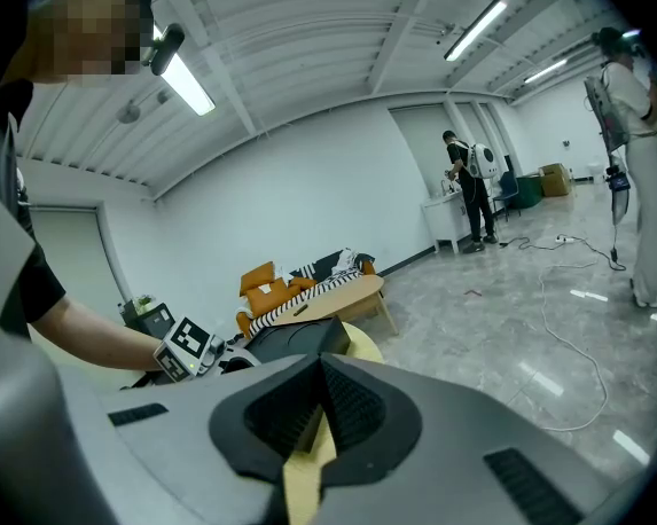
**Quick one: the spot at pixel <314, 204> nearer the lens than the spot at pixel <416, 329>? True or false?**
False

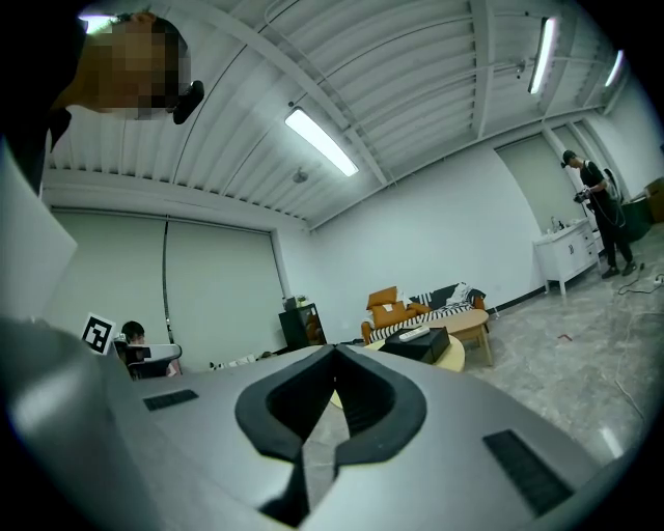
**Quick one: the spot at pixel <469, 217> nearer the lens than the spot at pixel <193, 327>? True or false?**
False

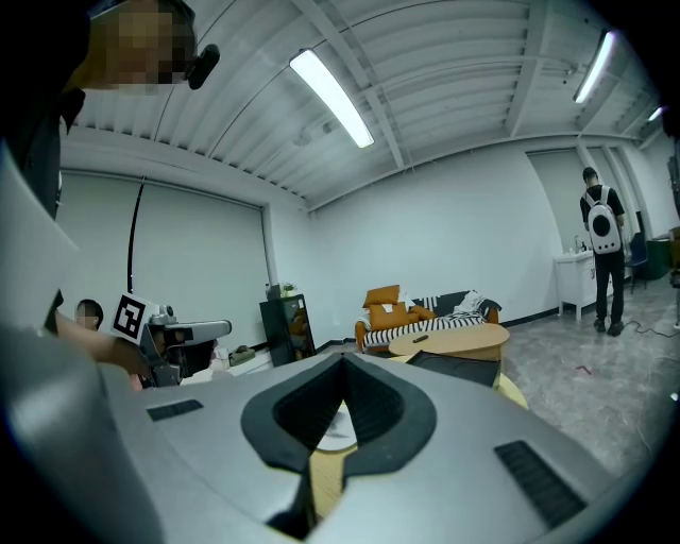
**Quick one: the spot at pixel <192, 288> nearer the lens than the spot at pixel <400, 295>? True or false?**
True

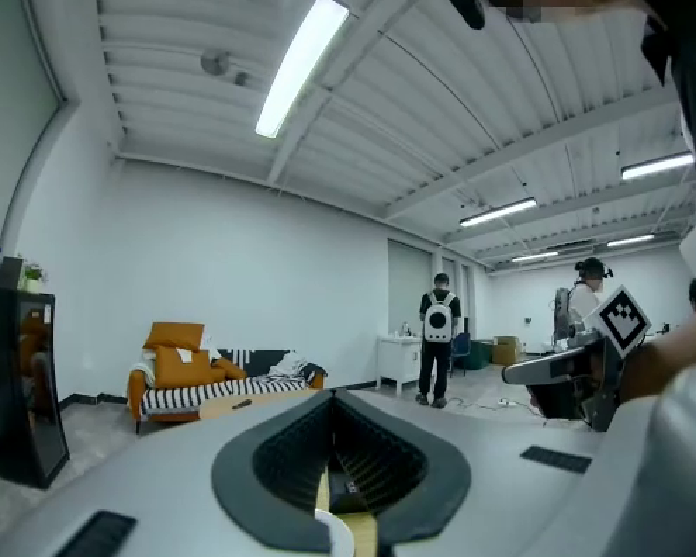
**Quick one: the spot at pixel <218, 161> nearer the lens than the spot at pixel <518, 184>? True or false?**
True

